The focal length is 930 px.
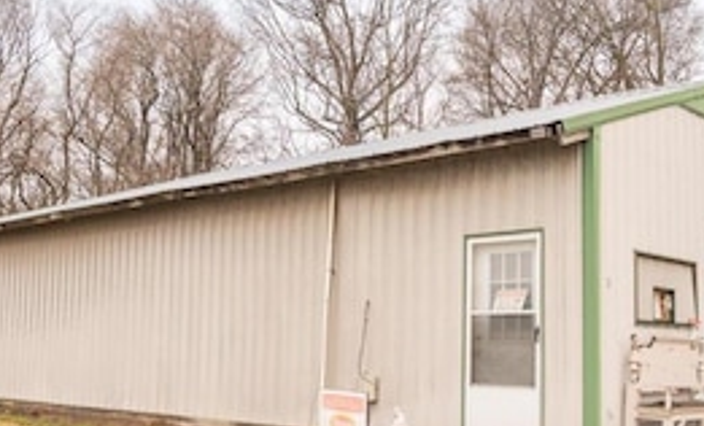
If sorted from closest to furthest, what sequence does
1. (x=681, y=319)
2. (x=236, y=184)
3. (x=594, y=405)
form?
(x=594, y=405)
(x=681, y=319)
(x=236, y=184)

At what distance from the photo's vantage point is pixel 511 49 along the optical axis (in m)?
24.3

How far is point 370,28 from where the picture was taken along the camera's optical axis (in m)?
24.3

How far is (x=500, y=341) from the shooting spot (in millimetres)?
7845

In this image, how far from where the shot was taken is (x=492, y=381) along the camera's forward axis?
7.86 m

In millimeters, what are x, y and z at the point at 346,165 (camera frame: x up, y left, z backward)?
(450, 39, -8838)

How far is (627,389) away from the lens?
742cm

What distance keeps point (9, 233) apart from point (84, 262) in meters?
2.31

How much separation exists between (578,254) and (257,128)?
830 inches

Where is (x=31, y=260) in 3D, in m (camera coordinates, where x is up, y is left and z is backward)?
(-0.69, 4.68, -13.94)

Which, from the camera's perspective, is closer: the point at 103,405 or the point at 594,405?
the point at 594,405

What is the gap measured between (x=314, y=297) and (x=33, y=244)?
20.5 ft

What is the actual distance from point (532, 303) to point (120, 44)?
23104mm

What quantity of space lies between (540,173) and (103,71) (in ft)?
75.0

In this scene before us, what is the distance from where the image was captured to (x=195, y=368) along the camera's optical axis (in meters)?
10.7

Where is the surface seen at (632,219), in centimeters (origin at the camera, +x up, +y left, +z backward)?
(-6, -243, -785)

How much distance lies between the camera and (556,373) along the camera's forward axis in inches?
291

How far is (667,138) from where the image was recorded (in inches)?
335

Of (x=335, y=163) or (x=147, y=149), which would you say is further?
(x=147, y=149)

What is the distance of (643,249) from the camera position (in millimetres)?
7942

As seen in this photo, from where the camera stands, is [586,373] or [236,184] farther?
[236,184]

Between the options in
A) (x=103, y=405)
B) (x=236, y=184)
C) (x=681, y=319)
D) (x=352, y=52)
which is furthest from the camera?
(x=352, y=52)

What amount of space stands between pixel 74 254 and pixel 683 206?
828 centimetres
